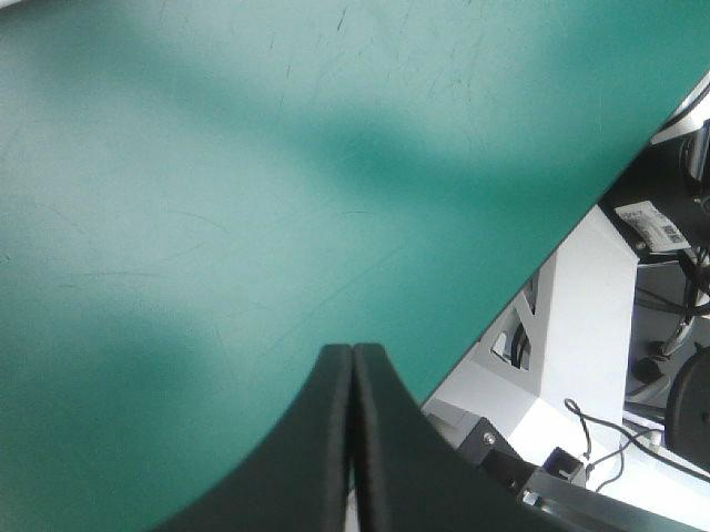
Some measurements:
The depth of the spot at x=186, y=333 is 0.317 m.
The straight-line distance between the spot at x=62, y=447 and the spot at x=181, y=366 is 0.069 m.
The camera sees the spot at x=142, y=457 at a depth of 0.300 m.
Relative to the spot at x=333, y=429, the spot at x=62, y=447 is further back by 0.205 m.
In camera coordinates, the spot at x=181, y=366 has a depth of 0.313 m.
